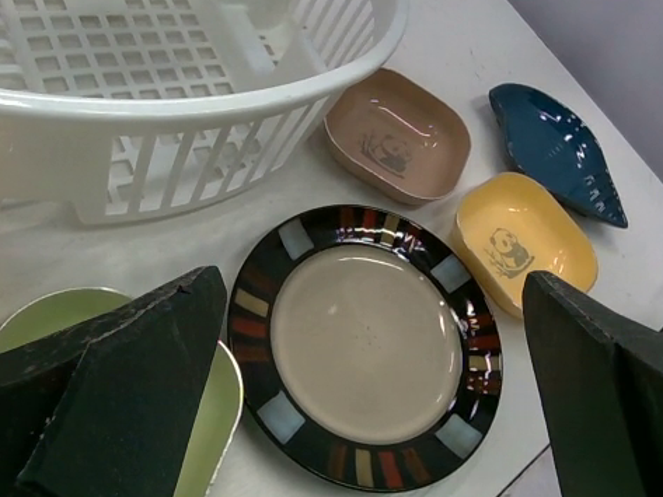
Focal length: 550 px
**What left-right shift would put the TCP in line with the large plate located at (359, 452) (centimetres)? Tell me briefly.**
Just about 1.6cm left.

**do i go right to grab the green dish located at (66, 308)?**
No.

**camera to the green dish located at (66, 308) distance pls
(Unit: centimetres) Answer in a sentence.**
The depth is 33.1cm.

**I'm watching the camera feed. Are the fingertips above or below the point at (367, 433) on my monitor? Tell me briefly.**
The fingertips appear above the point at (367, 433) in the photo.

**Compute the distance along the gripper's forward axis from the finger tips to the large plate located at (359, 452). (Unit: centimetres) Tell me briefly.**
3.1cm.

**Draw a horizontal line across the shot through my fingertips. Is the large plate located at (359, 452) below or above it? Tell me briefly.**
In the shot, the large plate located at (359, 452) is below the fingertips.

